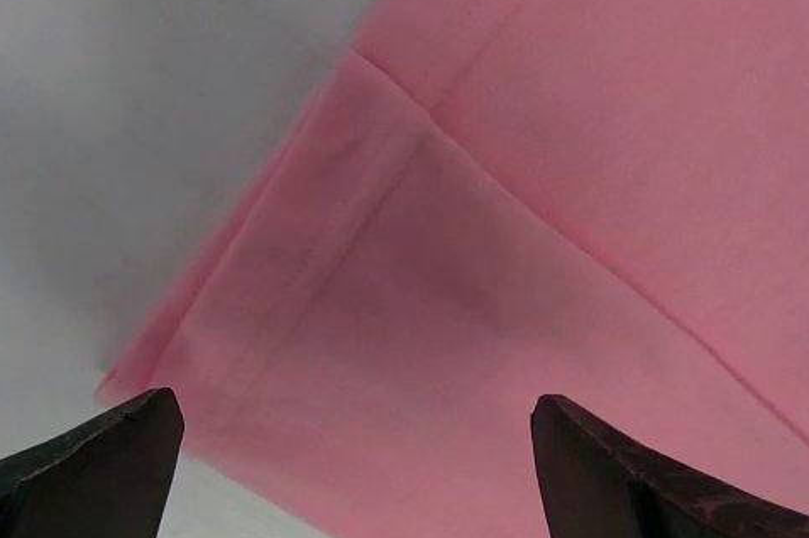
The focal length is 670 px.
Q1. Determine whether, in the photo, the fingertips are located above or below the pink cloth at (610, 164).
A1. below

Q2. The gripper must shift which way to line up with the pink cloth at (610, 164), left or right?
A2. right

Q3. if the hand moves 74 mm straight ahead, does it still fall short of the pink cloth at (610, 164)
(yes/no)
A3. no

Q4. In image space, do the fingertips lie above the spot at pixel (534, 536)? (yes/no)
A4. yes

